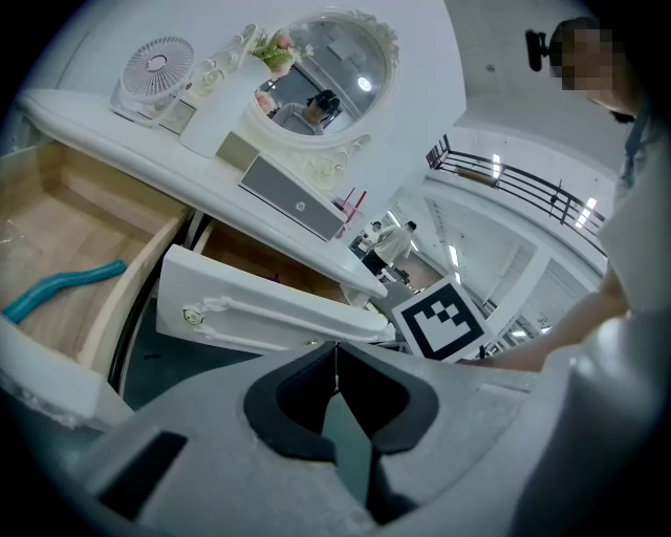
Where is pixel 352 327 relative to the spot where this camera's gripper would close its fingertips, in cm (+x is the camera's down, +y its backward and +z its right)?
(5.0, -13.2, 2.0)

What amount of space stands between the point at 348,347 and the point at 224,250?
342mm

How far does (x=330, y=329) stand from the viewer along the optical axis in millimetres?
226

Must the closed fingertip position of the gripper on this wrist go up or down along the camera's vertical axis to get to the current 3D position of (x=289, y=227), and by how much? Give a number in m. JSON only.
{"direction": "up", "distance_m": 0.120}

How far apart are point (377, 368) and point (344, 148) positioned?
691 millimetres

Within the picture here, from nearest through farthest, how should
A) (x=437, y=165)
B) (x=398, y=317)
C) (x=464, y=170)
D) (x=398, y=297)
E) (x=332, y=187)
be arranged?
1. (x=398, y=317)
2. (x=332, y=187)
3. (x=398, y=297)
4. (x=464, y=170)
5. (x=437, y=165)

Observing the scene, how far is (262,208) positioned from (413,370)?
289 mm

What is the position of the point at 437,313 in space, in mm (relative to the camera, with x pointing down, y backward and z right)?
(41, -115, 85)

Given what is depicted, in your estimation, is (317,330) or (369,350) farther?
(317,330)

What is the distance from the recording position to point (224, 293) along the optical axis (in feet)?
0.442

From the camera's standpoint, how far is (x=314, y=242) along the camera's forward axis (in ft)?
1.021

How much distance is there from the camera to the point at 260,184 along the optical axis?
26.7cm

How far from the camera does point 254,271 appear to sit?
0.335 metres

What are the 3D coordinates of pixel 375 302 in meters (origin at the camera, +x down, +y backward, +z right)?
(0.305, -1.188, 0.314)

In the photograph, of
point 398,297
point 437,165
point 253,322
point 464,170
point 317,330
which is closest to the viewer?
point 253,322

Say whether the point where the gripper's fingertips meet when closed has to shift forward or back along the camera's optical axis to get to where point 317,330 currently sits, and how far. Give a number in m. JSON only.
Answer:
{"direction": "forward", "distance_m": 0.102}

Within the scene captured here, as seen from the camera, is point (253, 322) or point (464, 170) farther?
point (464, 170)

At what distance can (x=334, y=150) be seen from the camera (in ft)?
1.752

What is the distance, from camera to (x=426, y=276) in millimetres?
4777

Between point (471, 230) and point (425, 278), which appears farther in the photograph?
point (425, 278)

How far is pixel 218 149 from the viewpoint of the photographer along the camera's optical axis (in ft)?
0.882

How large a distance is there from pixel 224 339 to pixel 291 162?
56.7 cm

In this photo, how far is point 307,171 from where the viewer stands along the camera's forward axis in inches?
21.39

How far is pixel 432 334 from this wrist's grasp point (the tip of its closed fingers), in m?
0.070

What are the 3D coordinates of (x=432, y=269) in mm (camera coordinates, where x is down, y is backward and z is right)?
(188, -4716, 3180)

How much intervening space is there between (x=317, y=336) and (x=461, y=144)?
454.9 centimetres
